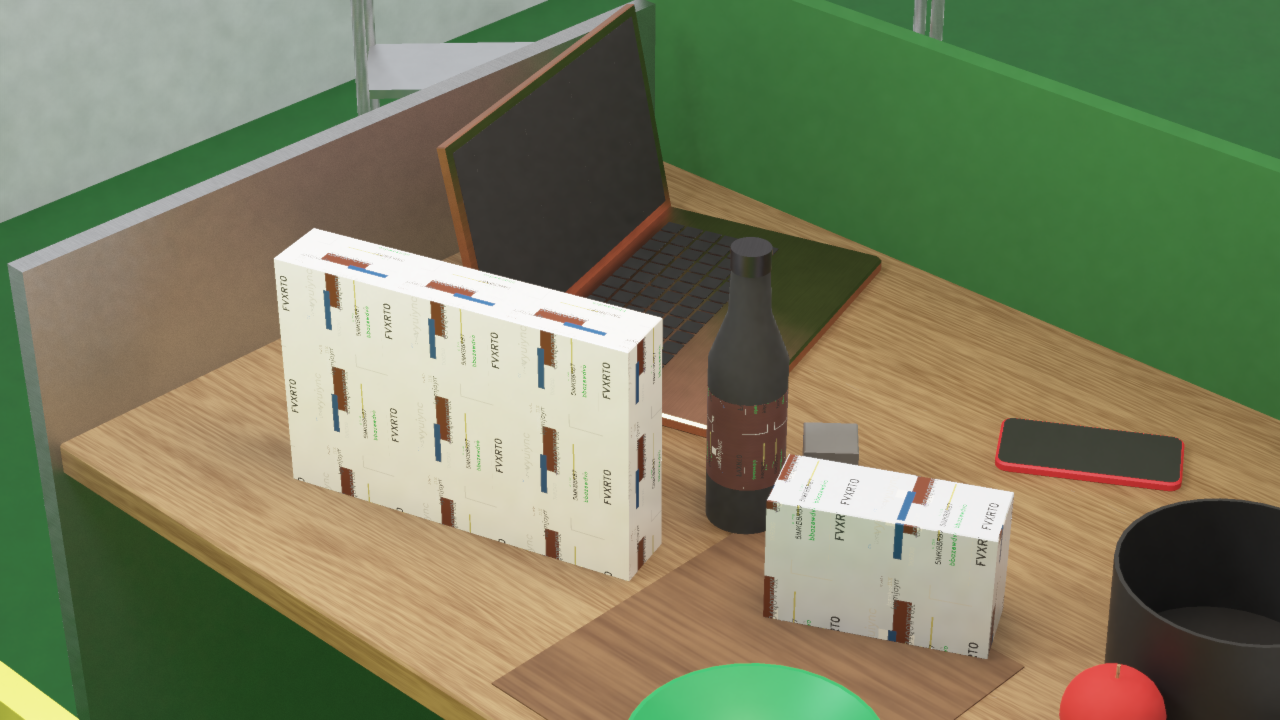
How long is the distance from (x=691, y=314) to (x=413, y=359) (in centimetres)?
38.0

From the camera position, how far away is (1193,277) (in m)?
1.991

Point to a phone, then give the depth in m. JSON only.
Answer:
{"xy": [1090, 454], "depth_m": 1.929}

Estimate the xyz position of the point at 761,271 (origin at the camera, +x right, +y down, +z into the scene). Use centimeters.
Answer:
(8.7, -6.3, 174.9)

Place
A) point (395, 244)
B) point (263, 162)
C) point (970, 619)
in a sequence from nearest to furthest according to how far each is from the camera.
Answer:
1. point (970, 619)
2. point (263, 162)
3. point (395, 244)

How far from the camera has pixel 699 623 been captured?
1.755 meters

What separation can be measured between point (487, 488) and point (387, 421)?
0.092 metres

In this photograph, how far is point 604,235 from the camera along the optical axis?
2177 mm

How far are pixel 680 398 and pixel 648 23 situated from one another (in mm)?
473

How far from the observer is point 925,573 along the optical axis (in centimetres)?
169.7

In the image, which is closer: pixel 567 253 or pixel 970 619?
pixel 970 619

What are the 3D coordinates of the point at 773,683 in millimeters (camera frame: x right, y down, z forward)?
(91, 221, 1668)

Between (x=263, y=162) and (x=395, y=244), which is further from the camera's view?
(x=395, y=244)

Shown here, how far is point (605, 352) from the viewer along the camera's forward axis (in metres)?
1.706

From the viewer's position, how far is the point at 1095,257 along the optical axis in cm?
205.4

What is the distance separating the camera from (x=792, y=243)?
2.218m

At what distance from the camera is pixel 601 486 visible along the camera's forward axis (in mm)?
1767

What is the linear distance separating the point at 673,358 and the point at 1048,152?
0.358 metres
